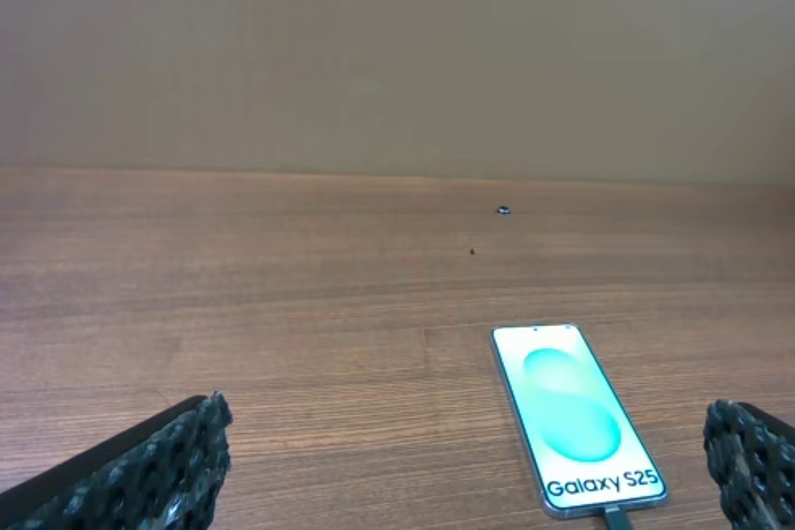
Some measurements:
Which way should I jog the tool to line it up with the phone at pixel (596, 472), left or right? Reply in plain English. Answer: Relative to the gripper, the phone at pixel (596, 472) is on the right.
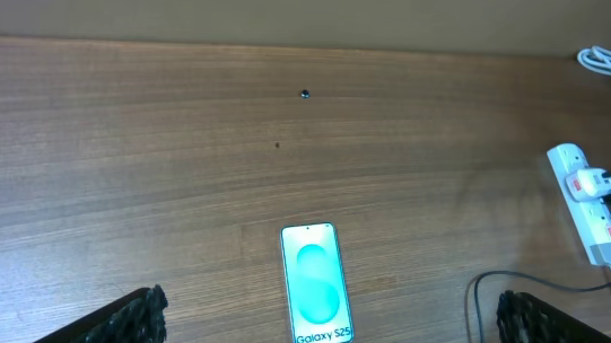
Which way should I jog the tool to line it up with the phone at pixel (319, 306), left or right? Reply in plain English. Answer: Relative to the gripper, the phone at pixel (319, 306) is on the left.
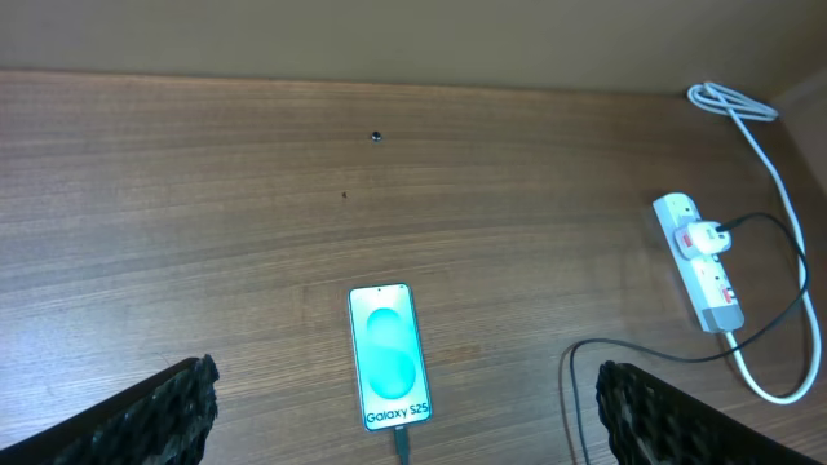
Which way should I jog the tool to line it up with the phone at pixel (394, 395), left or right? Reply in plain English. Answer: Relative to the gripper, the phone at pixel (394, 395) is on the left.
